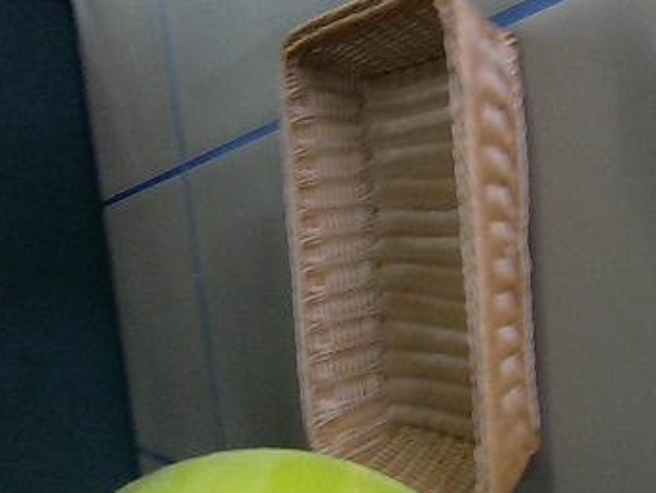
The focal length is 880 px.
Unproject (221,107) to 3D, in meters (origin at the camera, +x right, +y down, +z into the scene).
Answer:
(-0.115, -0.151, 1.002)

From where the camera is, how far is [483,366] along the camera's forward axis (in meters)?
0.503

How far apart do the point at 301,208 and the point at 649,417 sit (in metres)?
0.329

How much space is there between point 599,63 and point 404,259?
241 mm

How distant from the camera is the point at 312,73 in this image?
0.697 m

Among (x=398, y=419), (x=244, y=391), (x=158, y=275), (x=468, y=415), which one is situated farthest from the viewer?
(x=158, y=275)

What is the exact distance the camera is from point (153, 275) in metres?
1.295

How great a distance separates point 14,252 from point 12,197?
86mm

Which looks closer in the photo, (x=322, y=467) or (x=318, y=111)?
(x=322, y=467)

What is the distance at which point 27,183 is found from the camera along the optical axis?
1465 millimetres

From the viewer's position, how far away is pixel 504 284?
1.715 feet

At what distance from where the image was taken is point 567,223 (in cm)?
52.3

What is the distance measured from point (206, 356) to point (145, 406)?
319 millimetres

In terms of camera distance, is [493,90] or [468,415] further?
[468,415]

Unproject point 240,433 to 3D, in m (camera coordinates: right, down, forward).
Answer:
(-0.103, 0.222, 1.050)

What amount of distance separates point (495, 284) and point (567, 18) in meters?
0.161

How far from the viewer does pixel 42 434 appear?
4.742ft

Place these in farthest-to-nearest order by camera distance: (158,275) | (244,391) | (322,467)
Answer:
1. (158,275)
2. (244,391)
3. (322,467)

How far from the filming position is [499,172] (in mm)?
521

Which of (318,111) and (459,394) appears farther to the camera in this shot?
(318,111)

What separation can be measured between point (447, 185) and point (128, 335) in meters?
0.936

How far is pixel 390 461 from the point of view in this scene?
0.661 metres

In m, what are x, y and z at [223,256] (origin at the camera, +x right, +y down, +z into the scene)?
(-0.120, 0.012, 1.043)
